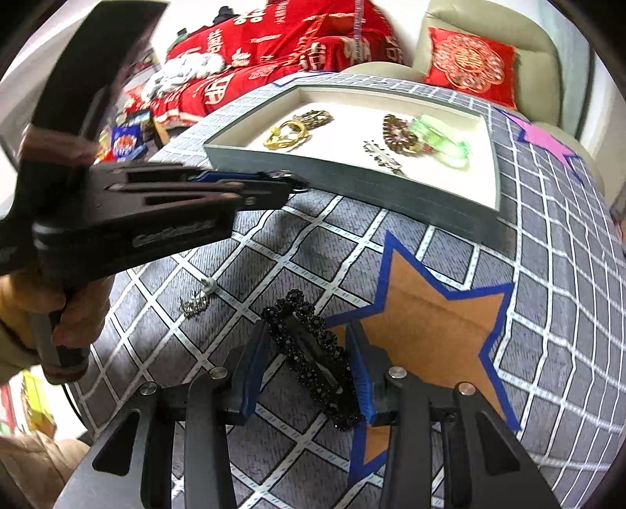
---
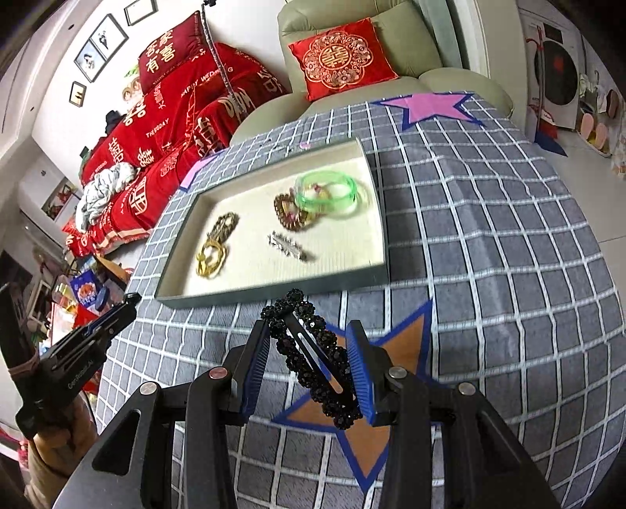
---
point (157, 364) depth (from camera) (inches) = 10.3
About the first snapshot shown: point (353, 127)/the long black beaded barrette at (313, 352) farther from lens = point (353, 127)
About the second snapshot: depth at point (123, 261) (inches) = 71.2
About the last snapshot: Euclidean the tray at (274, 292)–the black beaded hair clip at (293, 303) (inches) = 3.6
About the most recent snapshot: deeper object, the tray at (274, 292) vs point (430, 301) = tray at (274, 292)
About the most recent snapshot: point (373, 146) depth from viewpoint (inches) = 12.7
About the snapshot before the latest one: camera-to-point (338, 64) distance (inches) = 28.2
